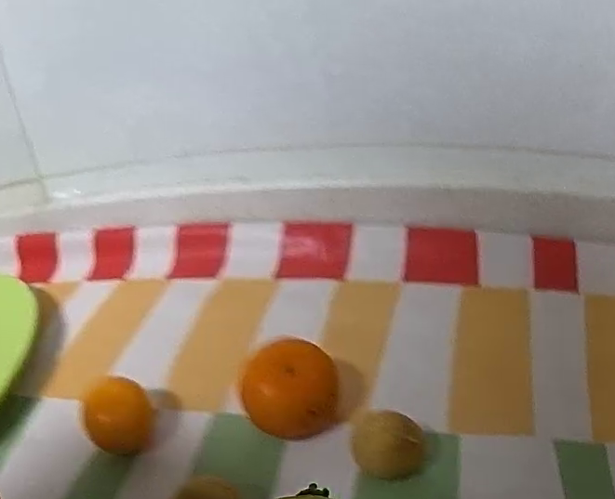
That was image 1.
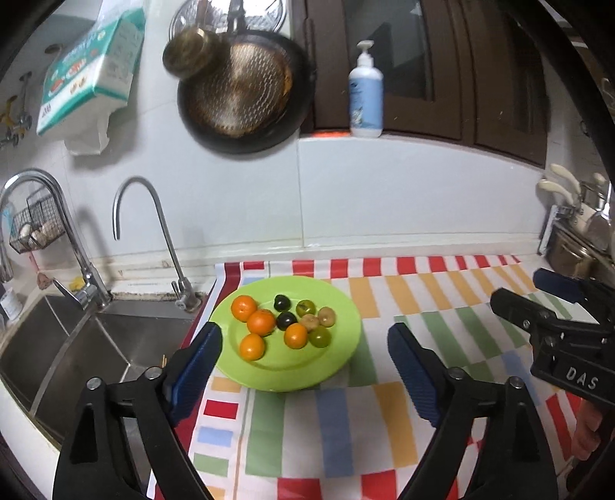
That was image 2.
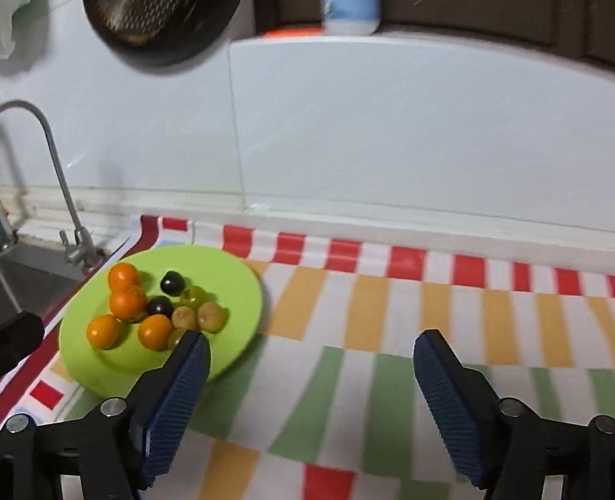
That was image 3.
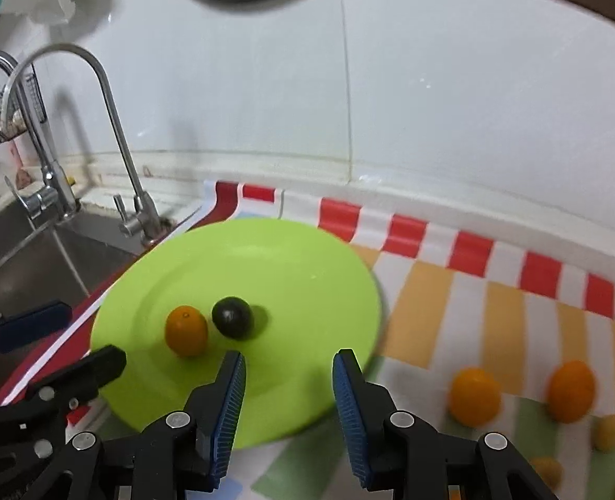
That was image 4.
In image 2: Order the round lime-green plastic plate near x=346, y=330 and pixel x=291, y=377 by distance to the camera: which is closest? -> pixel x=291, y=377
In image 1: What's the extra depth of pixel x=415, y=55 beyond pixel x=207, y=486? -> 0.125 metres
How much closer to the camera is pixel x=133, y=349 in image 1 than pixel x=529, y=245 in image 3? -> 0.071 metres
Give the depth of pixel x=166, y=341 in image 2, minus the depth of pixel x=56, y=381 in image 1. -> 0.058 metres
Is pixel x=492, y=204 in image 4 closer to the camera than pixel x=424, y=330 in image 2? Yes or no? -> yes
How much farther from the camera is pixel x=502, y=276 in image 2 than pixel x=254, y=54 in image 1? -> 0.069 metres
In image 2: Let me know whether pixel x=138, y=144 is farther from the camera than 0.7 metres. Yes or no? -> no
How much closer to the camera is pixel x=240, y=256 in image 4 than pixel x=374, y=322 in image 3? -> 0.054 metres
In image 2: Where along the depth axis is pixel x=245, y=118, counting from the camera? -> 0.296 metres
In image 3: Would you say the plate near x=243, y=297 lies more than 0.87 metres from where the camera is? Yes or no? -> no
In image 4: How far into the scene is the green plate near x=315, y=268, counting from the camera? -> 0.262 metres
